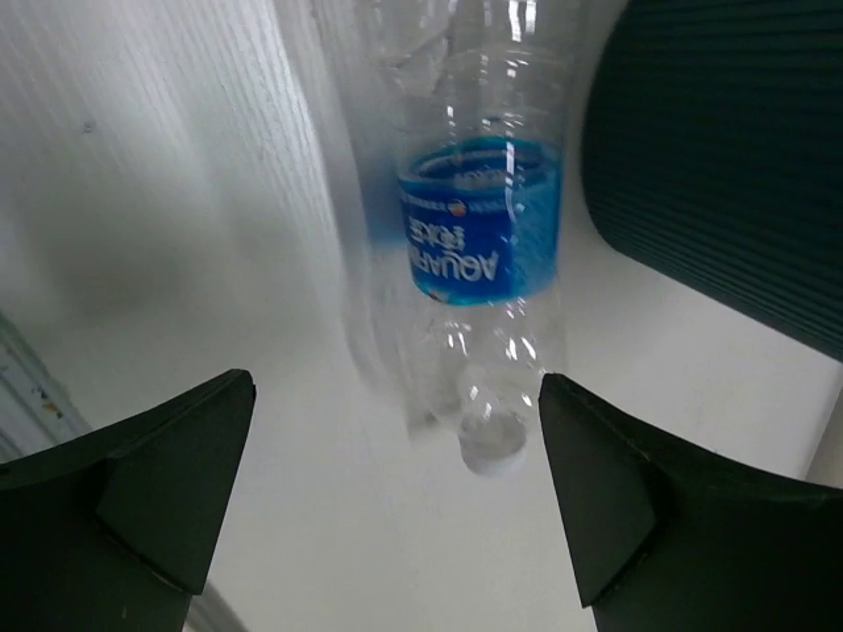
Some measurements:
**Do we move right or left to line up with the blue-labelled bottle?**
right

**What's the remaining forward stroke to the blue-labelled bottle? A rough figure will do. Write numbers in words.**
seventy-one millimetres

